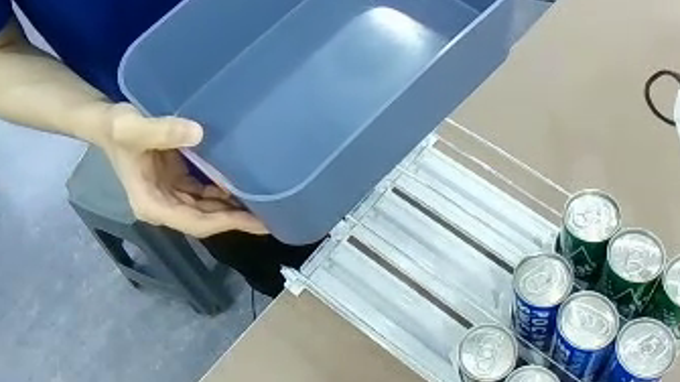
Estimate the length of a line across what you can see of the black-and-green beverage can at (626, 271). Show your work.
Actual size ≈ 4.8 cm
Opposite edges: (605, 260), (654, 285)
Apparent size = √((654 − 605)² + (285 − 260)²) = 55 px
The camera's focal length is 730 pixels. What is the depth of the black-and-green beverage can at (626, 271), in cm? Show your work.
Distance = focal length × actual size ÷ apparent size = 730 × 4.8 ÷ 55 = 63.7 cm
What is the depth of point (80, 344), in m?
1.834
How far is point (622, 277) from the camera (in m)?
0.599
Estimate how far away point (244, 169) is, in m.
0.570
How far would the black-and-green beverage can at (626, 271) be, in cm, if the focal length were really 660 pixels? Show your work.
Distance = focal length × actual size ÷ apparent size = 660 × 4.8 ÷ 55 = 57.6 cm
